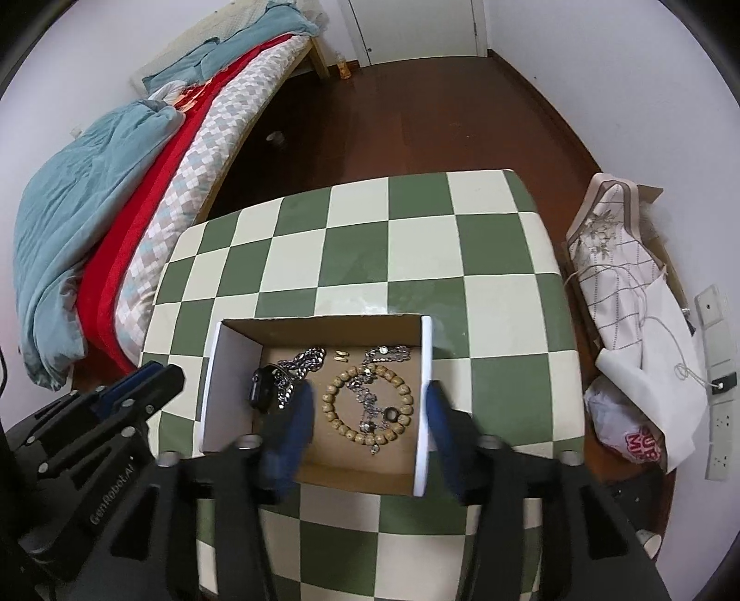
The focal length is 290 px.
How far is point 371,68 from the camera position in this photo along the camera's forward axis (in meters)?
1.454

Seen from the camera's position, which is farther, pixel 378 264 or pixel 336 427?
pixel 378 264

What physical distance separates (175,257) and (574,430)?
0.590 meters

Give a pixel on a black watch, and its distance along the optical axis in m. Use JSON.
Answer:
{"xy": [259, 388], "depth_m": 0.240}

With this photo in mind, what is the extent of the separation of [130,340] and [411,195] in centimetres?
51.0

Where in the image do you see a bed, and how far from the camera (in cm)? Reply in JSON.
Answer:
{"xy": [143, 187], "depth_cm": 49.4}

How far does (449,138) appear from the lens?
0.972m

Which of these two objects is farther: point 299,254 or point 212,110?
point 212,110

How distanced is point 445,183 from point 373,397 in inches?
10.26

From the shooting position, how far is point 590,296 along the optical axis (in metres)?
0.476

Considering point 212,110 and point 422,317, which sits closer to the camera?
point 422,317

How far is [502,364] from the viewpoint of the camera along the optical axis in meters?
0.227

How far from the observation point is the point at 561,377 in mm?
208

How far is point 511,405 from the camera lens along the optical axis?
0.213m

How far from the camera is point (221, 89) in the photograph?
70.7 cm

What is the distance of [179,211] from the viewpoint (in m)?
0.475

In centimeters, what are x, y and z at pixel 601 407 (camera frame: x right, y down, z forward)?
(52.9, 21.3, 45.7)

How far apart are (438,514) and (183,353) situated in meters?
0.349

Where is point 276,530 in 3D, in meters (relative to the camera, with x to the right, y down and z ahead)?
(-0.091, 0.216, 0.213)

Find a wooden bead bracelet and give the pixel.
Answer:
[367, 402]
